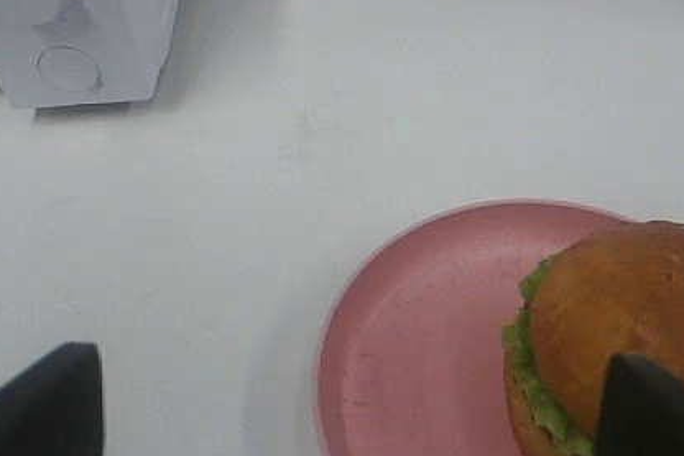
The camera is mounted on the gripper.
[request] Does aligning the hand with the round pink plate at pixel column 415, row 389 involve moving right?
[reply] Yes.
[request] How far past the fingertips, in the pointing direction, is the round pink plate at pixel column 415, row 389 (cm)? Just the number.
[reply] 21
